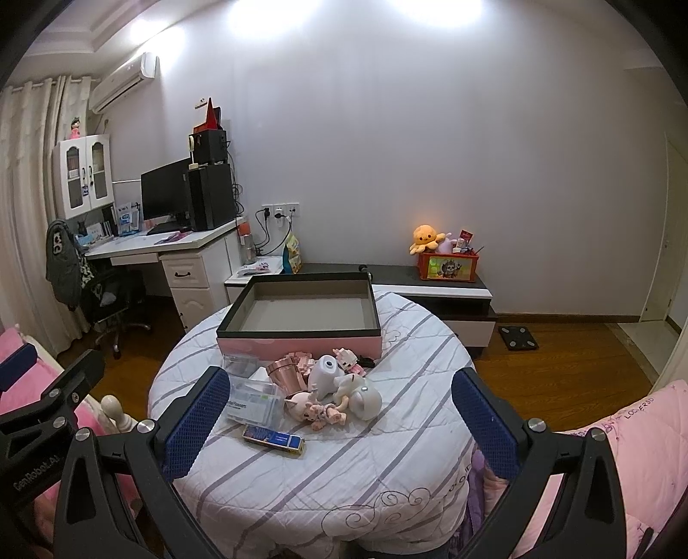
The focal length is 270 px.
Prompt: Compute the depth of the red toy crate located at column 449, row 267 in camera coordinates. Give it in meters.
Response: around 1.35 meters

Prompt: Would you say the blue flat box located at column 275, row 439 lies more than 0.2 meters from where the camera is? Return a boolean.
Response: true

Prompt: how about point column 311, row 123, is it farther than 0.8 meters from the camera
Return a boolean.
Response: true

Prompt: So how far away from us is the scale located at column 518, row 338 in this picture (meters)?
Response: around 1.47 meters

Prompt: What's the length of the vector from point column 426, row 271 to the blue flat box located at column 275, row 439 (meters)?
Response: around 1.28 meters

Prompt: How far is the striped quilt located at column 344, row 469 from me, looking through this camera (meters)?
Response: around 0.26 meters

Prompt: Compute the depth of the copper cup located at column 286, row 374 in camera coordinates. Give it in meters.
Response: around 0.35 meters

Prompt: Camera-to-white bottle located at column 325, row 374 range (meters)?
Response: around 0.35 meters

